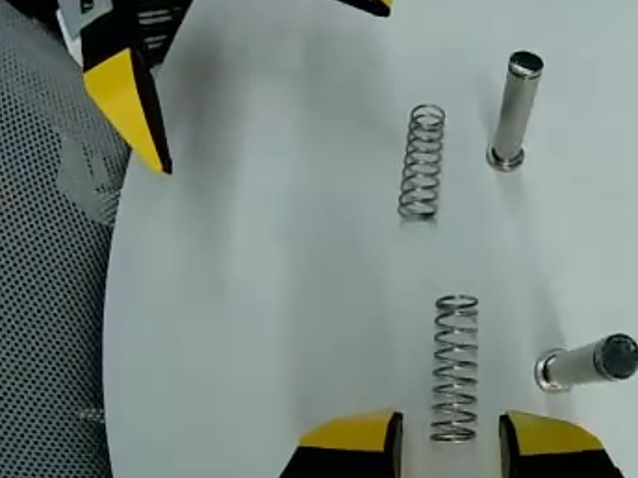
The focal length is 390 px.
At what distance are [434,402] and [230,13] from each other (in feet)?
1.032

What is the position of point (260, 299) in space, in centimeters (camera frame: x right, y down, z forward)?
(-2.5, 2.4, 16.3)

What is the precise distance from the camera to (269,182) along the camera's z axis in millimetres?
188

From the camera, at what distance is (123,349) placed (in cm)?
17.4

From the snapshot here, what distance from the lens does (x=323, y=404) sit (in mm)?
137

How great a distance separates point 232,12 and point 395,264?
0.263 meters

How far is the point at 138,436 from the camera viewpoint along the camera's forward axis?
15.2 centimetres

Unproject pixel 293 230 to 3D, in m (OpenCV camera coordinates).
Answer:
(-0.011, -0.004, 0.173)

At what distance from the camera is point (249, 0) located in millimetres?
288

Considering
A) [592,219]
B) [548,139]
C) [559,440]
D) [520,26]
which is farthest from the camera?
[520,26]

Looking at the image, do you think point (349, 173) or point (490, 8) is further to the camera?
point (490, 8)

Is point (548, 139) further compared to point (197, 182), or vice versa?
point (197, 182)

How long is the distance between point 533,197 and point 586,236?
0.029 m

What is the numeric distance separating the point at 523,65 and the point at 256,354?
0.145 meters

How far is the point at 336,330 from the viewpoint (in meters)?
0.148

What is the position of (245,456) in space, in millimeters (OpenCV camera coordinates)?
(-34, 82, 136)

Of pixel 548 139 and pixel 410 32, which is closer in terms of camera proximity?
pixel 548 139

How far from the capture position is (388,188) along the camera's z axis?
169mm

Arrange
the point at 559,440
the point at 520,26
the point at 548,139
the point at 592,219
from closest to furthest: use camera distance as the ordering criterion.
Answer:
the point at 559,440 < the point at 592,219 < the point at 548,139 < the point at 520,26

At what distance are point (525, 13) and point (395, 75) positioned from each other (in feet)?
0.358

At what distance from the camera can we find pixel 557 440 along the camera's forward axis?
7.4cm

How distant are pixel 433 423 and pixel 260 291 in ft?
0.284

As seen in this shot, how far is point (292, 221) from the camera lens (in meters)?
0.175
